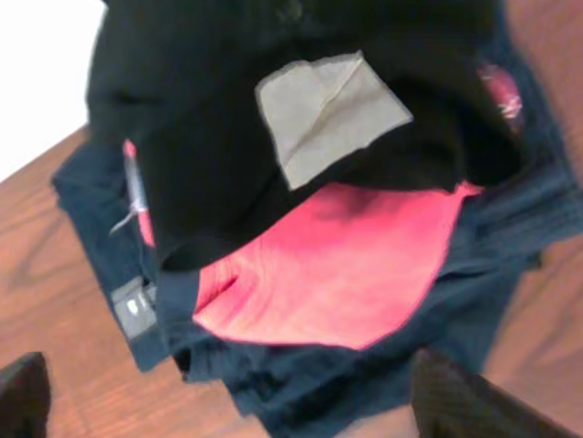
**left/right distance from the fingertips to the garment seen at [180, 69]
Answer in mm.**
left: 25mm

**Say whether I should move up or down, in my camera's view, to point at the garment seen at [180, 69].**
up

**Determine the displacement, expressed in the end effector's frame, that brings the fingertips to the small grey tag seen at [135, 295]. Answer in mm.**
left: 70mm, down: 118mm, forward: 211mm

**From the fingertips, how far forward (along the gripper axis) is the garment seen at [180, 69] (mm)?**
172mm

